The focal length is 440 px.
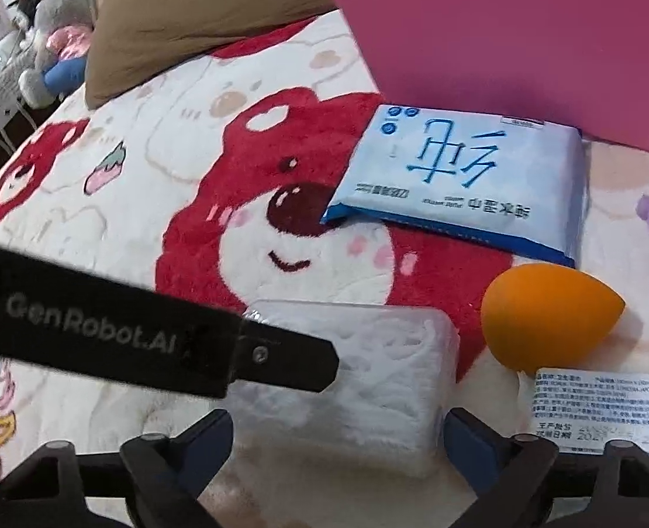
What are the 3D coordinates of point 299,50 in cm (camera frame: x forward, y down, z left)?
(37.6, -20.3, 2.5)

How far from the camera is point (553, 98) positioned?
0.188 metres

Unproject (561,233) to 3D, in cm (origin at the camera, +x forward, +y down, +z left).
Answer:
(16.4, -1.5, -9.9)

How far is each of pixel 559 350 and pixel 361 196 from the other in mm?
114

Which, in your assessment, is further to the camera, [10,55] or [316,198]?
[10,55]

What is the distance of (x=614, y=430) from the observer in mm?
103

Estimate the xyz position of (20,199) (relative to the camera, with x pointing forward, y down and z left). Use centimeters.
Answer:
(49.6, -10.4, 42.2)

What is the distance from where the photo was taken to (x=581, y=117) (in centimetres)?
18.7

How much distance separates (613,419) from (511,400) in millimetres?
41

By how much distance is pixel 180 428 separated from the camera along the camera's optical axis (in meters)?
0.182

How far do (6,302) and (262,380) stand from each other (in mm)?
68

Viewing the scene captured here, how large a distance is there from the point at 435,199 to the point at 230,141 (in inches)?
7.71

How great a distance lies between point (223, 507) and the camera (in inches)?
6.06

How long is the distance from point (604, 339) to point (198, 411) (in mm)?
174

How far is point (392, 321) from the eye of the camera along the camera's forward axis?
0.444 feet

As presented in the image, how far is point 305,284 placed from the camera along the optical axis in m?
0.210

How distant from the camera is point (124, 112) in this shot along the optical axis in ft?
1.657

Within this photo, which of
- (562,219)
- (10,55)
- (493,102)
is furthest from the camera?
(10,55)

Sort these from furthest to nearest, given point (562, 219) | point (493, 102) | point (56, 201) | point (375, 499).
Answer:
point (56, 201) > point (493, 102) > point (562, 219) > point (375, 499)

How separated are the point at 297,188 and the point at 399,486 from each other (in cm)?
17.3

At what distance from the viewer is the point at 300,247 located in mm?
225

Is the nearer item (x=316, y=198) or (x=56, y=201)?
(x=316, y=198)
